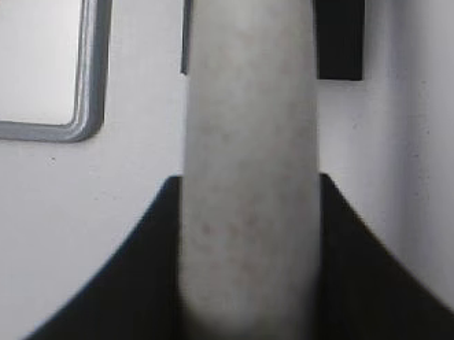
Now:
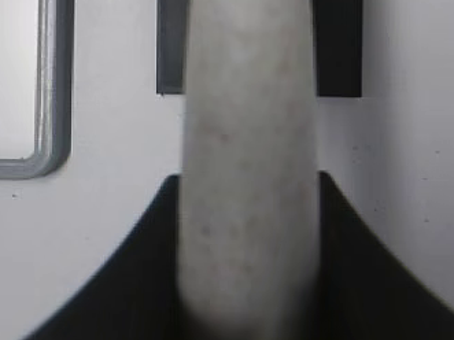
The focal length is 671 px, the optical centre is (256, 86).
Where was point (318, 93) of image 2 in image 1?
[322, 79]
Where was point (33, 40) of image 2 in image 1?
[76, 23]
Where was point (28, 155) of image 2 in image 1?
[67, 121]
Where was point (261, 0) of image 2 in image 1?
moved
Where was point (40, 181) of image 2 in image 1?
[76, 146]
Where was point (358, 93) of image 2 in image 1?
[360, 77]
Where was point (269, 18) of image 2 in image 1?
moved
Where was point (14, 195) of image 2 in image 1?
[53, 158]
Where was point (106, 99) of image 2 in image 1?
[136, 76]
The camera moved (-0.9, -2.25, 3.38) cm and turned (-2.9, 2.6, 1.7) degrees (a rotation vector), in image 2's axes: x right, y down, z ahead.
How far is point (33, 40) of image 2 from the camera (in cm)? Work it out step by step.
In image 1: (76, 23)
Lens distortion: small
Without the rotation = (76, 23) rotated by (2.9, -2.6, -1.7) degrees = (39, -7)
Disparity in y = -7 - 40 = -47 px
Pixels from centre = -7 - 86 = -93 px
Depth = (focal length × move down - pixels from centre × move ahead) / disparity = (671 × (-2.25) - (-93) × 3.38) / (-47) = (-1509.75 - (-314.34)) / (-47) = -1195.41 / (-47) = 25.4 cm
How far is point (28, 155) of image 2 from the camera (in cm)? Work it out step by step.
In image 1: (67, 121)
Lens distortion: small
Without the rotation = (67, 121) rotated by (2.9, -2.6, -1.7) degrees = (35, 93)
Disparity in y = 93 - 155 = -62 px
Pixels from centre = 93 - 86 = 7 px
Depth = (focal length × move down - pixels from centre × move ahead) / disparity = (671 × (-2.25) - 7 × 3.38) / (-62) = (-1509.75 - 23.66) / (-62) = -1533.41 / (-62) = 24.7 cm
